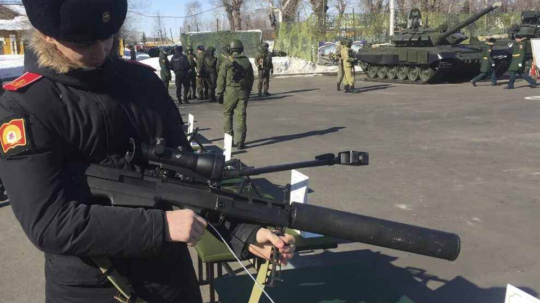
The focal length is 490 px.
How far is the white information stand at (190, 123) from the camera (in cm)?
702.7
